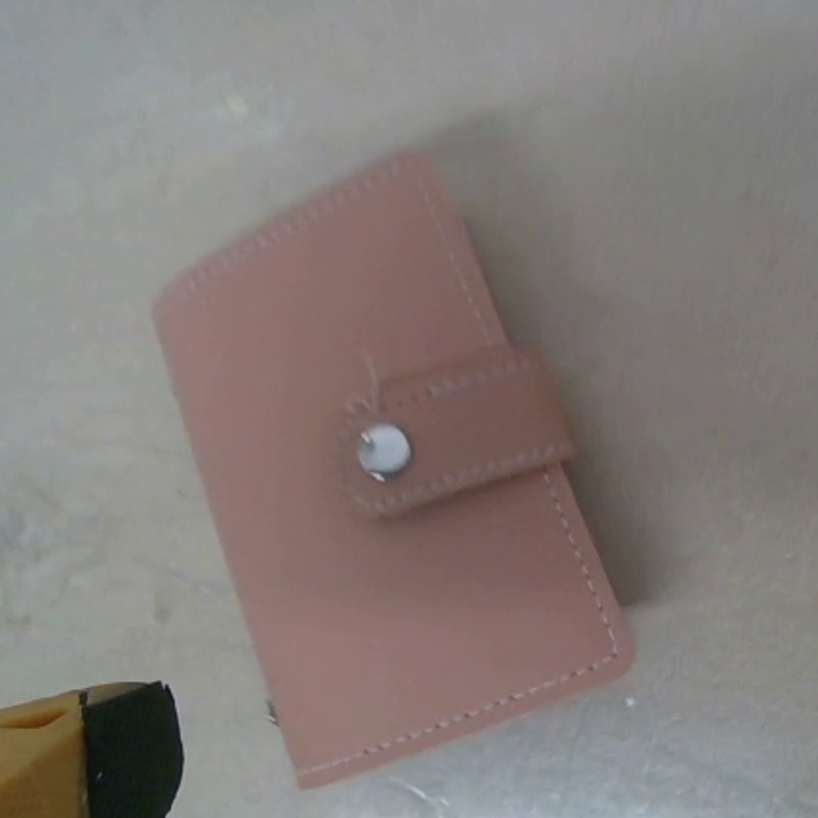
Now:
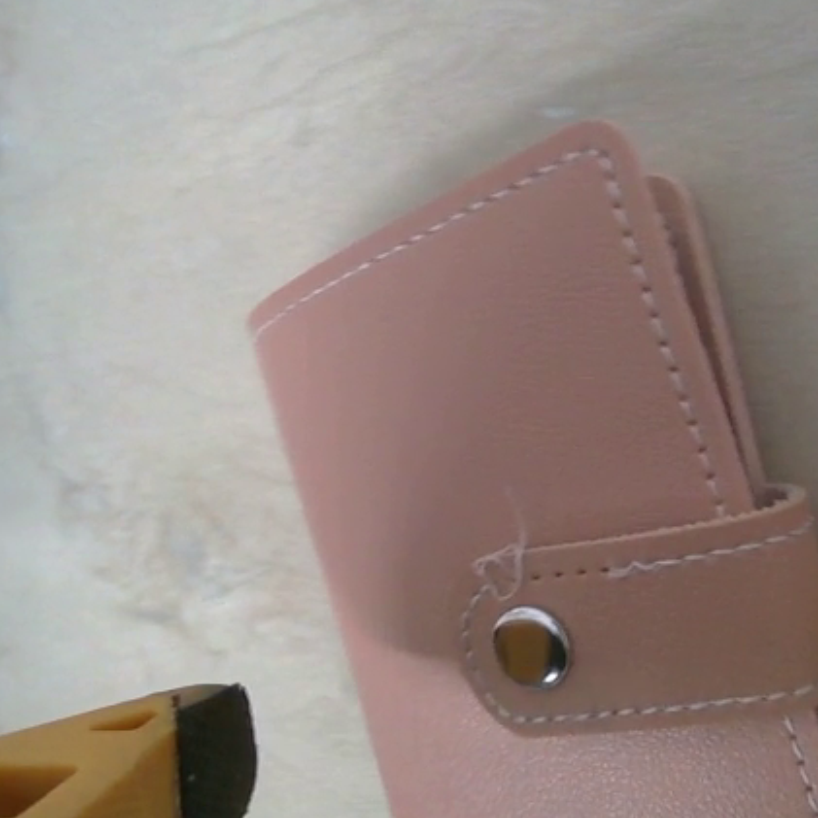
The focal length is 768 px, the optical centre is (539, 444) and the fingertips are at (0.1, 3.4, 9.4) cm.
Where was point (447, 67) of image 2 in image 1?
[275, 140]
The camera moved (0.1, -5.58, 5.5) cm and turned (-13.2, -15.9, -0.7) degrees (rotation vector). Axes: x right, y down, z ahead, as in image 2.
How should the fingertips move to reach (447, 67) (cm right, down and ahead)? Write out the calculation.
Same point in image 1: (275, 140)
Lens distortion: small
With the camera's turn undone = (275, 140) rotated by (13.2, 15.9, 0.7) degrees = (485, -67)
Shift in y = -67 - 67 = -134 px
Pixels from centre = -67 - 444 = -511 px
Depth = (focal length * move down - pixels from centre * move ahead) / shift = (768 * (-5.58) - (-511) * 5.5) / (-134) = (-4285.44 - (-2810.5)) / (-134) = -1474.94 / (-134) = 11.0 cm
Right of the camera = (x - centre x) * depth / focal length = (447 - 539) * 11.0 / 768 = -1.3 cm
Down from the camera = (y - centre y) * depth / focal length = (67 - 444) * 11.0 / 768 = -5.4 cm
From the fingertips = (right, down, depth) - fingertips = (-1.3, -5.4, 11.0) - (0.1, 3.4, 9.4) = (-1.4, -8.8, 1.6) cm
Between the fingers? no
